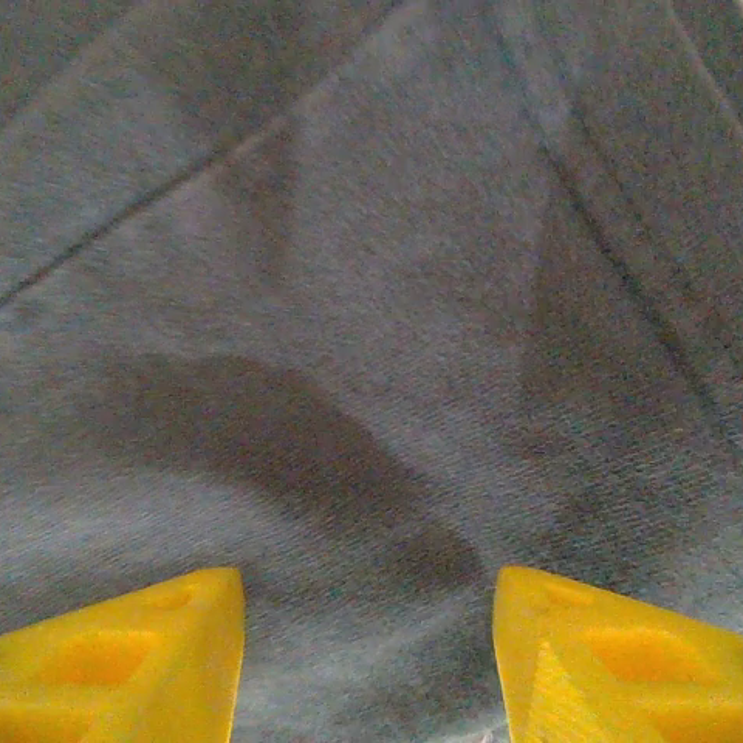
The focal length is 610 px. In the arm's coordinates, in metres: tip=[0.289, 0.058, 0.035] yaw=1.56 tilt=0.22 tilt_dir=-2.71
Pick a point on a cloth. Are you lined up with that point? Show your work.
Cloth: pixel (369, 305)
Going straight down, the gripper lands at: (380, 522)
Offset right in the image ~ -0.002 m
Offset up in the image ~ 0.042 m
Image right, in the arm's axes = (cos(yaw), sin(yaw)) = (cos(1.56), sin(1.56)) = (0.011, 1.000)
Image up, in the arm's axes = (-sin(yaw), cos(yaw)) = (-1.000, 0.011)
Move = offset right * image right + offset up * image up = -0.002 * (0.011, 1.000) + 0.042 * (-1.000, 0.011) = (-0.042, -0.002) m
Goal = tip + move = (0.289, 0.058) + (-0.042, -0.002) = (0.247, 0.056) m
Distance to move = sqrt((-0.042)**2 + (-0.002)**2) = 0.042 m
Lined up (within 0.02 m)? 0.042 >= 0.02, so no
